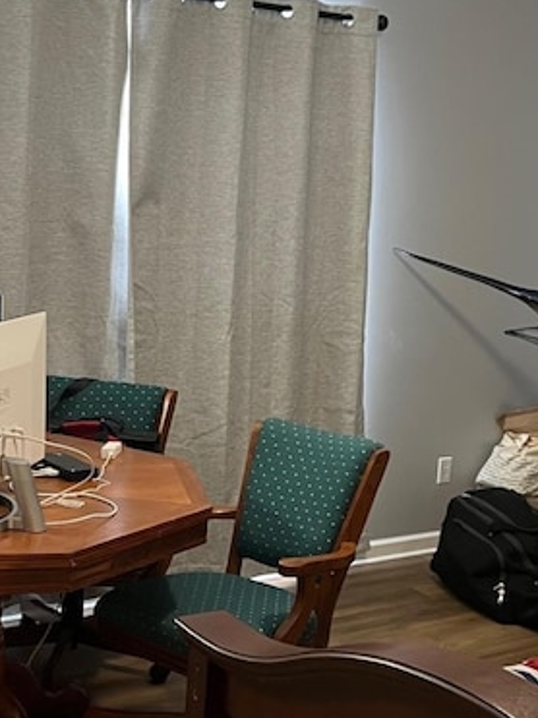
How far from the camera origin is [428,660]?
1390mm

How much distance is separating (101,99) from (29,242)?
0.50 m

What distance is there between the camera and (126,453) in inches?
129

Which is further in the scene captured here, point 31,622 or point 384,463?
point 31,622

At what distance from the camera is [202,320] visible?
4.05m

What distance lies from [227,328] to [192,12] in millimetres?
1018

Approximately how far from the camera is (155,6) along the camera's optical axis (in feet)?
12.6

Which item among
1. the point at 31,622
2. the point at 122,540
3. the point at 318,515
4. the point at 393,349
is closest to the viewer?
the point at 122,540

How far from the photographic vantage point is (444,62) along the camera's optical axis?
4591 mm

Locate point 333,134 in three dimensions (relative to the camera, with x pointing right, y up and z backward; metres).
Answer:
(0.23, 0.79, -4.29)

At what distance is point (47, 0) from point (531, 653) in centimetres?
254

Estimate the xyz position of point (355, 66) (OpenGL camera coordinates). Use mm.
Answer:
(304, 1020, -4264)

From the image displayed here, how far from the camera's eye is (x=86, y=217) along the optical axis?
383 centimetres

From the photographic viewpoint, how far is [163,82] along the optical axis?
390 cm

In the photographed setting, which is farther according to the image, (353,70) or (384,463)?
(353,70)

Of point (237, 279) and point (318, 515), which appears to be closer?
point (318, 515)

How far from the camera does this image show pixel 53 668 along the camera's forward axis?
3.38 meters

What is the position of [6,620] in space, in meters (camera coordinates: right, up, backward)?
(-0.83, -0.83, -3.84)

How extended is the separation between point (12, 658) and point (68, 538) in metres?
1.14

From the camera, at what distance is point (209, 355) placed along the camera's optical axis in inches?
160

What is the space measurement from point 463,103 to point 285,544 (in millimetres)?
2256

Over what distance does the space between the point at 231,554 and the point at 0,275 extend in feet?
3.75

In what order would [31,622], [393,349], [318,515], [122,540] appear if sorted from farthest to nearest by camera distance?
[393,349]
[31,622]
[318,515]
[122,540]
